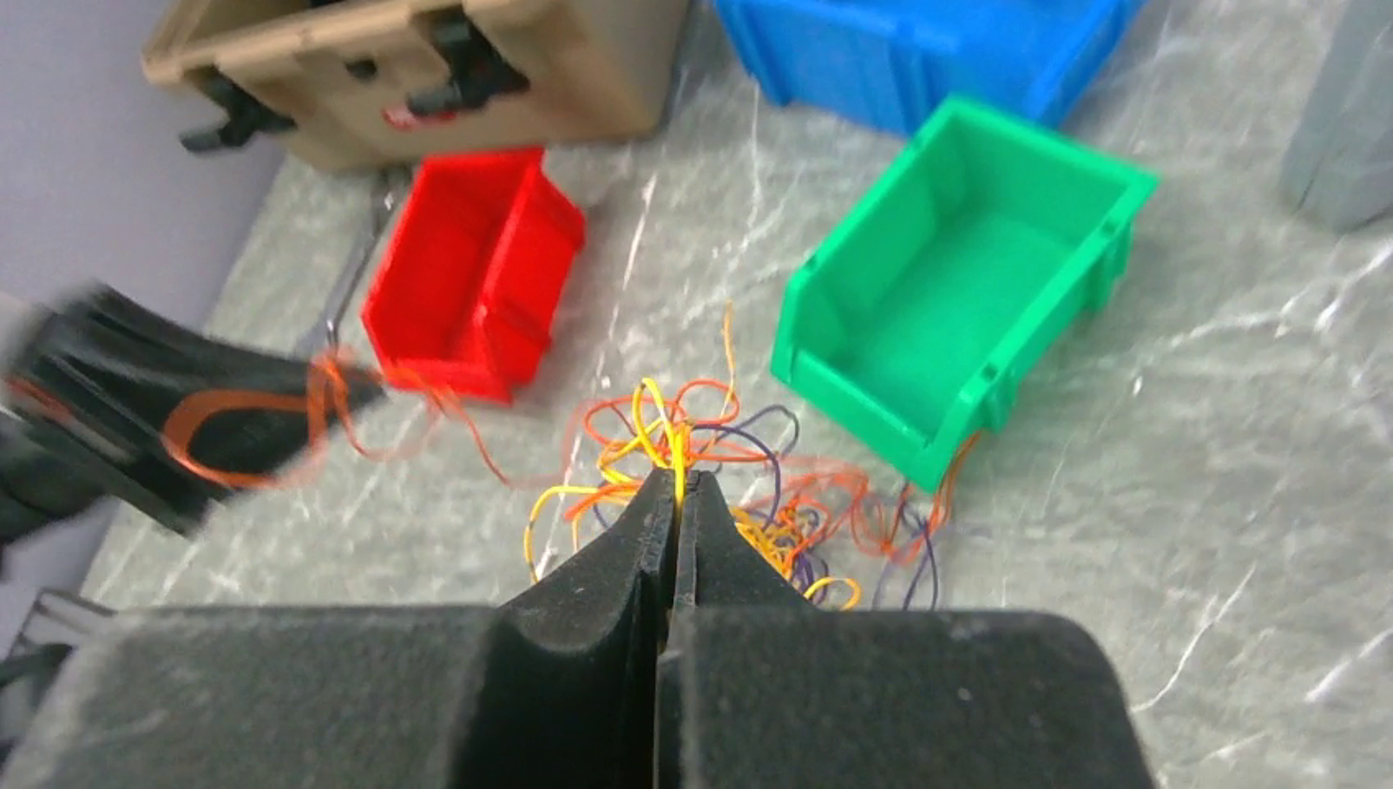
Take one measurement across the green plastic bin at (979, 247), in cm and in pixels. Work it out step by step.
Real span ≈ 18.3 cm
Edge pixels: (838, 421), (1071, 143)
Span in pixels = sqrt((1071 - 838)^2 + (421 - 143)^2) = 363 px
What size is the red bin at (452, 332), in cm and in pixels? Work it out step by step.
Real span ≈ 18.1 cm
Edge pixels: (437, 386), (513, 151)
Span in pixels = sqrt((513 - 437)^2 + (386 - 151)^2) = 247 px
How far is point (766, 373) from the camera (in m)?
0.463
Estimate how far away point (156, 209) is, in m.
0.730
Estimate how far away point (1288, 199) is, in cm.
37.5
